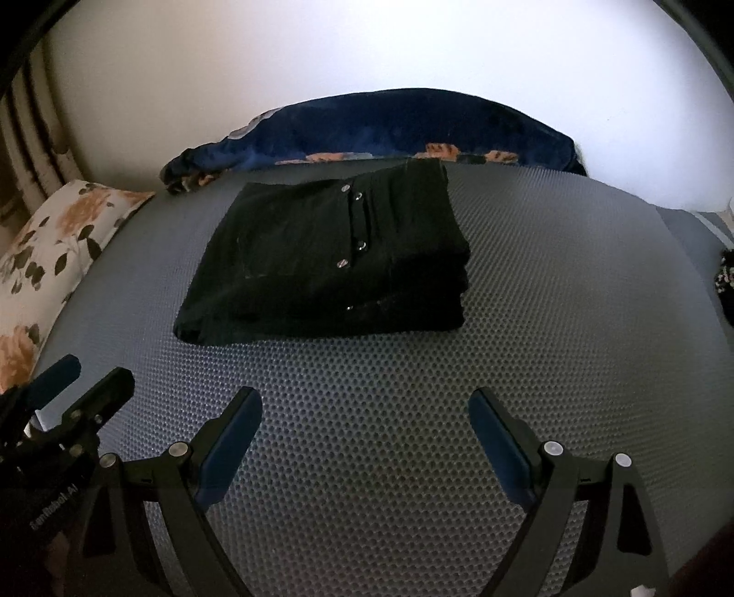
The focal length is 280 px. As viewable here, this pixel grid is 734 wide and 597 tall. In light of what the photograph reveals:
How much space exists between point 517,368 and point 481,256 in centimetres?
11.9

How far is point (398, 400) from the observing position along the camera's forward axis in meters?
0.182

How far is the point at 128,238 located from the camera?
1.336 ft

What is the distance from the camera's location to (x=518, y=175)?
0.348m

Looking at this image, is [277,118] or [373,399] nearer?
[373,399]

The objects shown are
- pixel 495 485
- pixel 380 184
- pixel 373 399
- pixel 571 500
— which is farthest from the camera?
pixel 380 184

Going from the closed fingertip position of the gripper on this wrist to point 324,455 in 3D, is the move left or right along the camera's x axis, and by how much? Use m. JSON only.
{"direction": "left", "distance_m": 0.028}

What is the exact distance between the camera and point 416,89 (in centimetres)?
33.5

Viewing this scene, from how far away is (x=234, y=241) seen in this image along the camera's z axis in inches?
10.57

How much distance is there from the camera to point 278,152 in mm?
398

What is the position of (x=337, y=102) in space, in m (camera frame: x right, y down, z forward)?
(-0.043, -0.323, 0.347)

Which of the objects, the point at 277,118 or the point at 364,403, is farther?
the point at 277,118

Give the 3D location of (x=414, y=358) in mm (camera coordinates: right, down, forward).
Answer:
(36, 33, 201)

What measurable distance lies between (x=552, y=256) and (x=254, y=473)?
0.329 m

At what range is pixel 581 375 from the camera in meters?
0.169

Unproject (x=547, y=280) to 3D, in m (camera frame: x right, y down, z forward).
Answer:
(0.174, -0.030, 0.228)

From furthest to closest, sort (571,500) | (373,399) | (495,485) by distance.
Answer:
(373,399), (495,485), (571,500)

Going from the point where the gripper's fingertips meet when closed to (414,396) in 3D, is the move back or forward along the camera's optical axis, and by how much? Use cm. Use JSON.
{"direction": "forward", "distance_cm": 5.3}

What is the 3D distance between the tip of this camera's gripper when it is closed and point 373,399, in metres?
0.060

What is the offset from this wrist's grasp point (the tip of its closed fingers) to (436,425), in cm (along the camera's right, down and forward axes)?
(4.4, 3.7, 3.9)

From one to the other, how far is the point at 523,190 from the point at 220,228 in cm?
39.2

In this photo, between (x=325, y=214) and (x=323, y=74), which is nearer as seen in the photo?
(x=325, y=214)

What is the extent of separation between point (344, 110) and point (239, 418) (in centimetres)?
42.9

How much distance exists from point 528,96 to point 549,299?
393mm

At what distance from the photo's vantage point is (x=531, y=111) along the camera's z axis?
33.8cm

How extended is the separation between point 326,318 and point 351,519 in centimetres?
13.8

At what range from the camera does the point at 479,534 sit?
12.0cm
